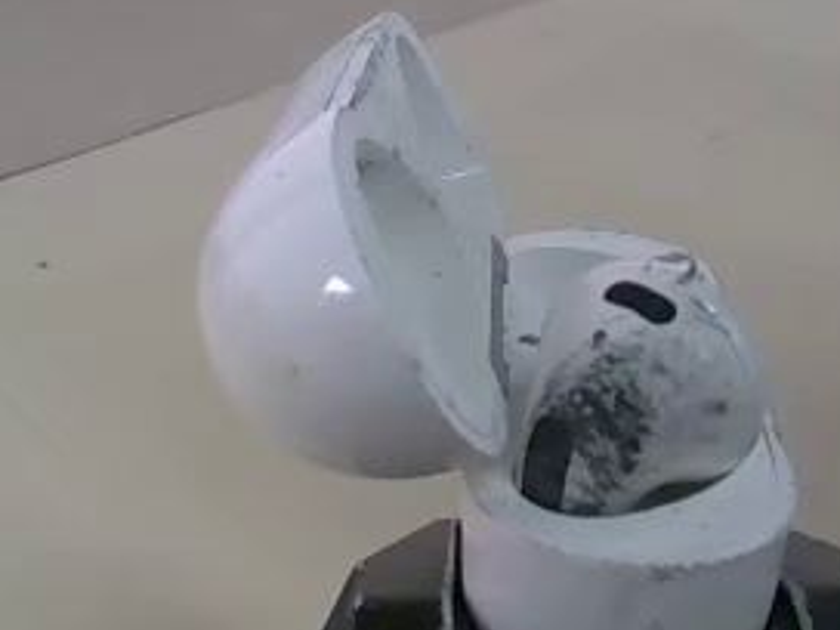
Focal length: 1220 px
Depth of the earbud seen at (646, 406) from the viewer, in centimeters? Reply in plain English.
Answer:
6.9 cm, roughly.
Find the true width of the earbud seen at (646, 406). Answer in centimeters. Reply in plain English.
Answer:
Around 1.4 cm, I'd say.
